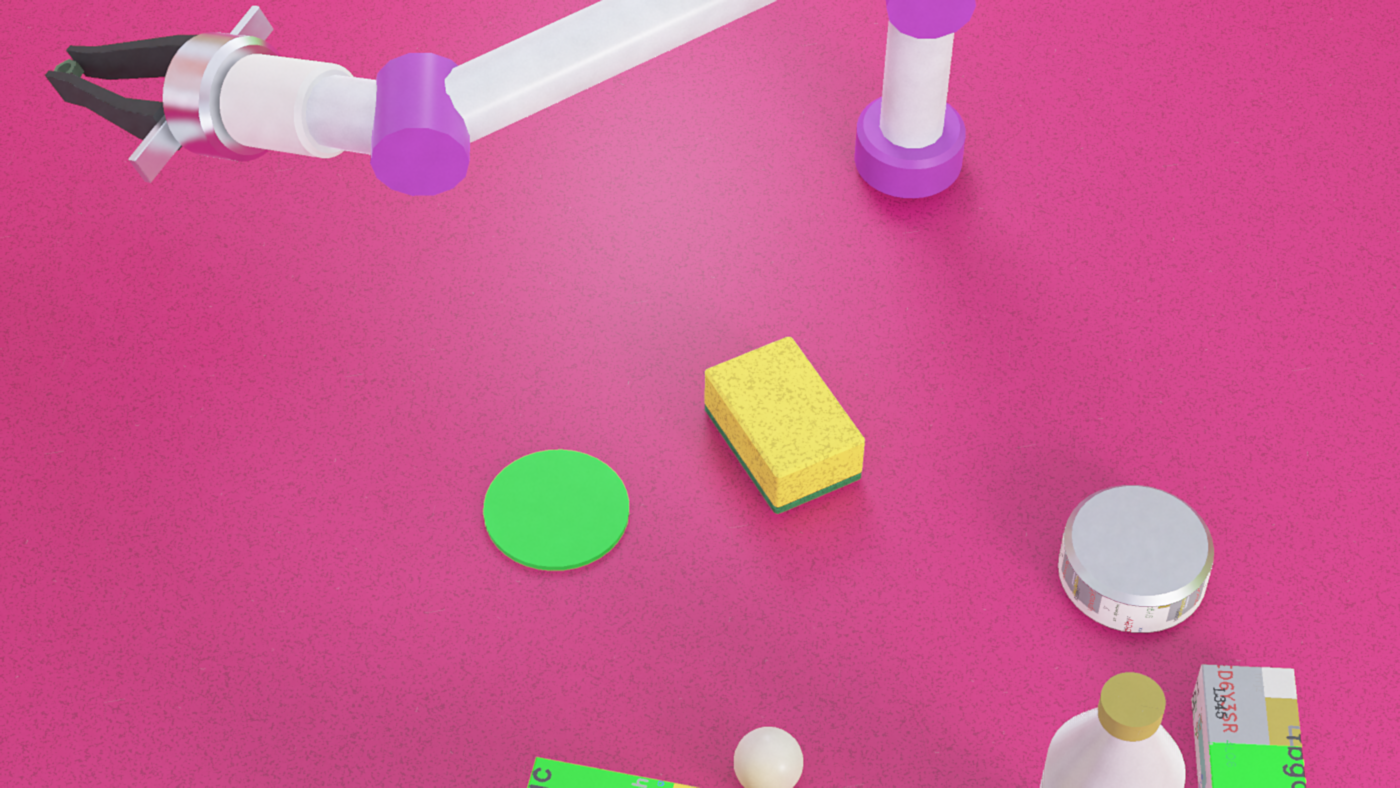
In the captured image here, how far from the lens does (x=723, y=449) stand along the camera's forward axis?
1.546 meters

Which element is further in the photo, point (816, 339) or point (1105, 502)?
point (816, 339)

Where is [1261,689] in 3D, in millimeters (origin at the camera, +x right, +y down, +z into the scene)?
(304, 160, 1398)

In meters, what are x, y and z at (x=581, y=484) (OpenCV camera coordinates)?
(-0.070, 0.053, 1.524)

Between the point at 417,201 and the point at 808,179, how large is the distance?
0.837 ft

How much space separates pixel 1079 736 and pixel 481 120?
1.555ft

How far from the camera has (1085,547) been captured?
1459 mm

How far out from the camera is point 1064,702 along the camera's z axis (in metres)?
1.436

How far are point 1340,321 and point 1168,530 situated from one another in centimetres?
23.3

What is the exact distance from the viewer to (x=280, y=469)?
153.4cm

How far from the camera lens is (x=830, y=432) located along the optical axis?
1506 mm

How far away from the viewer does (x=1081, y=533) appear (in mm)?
1465

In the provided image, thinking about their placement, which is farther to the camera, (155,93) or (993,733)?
(155,93)

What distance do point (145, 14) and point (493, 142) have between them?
0.275 m

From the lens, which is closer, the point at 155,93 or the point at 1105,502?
the point at 1105,502

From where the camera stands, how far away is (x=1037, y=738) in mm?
1421

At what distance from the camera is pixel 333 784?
139.9 centimetres
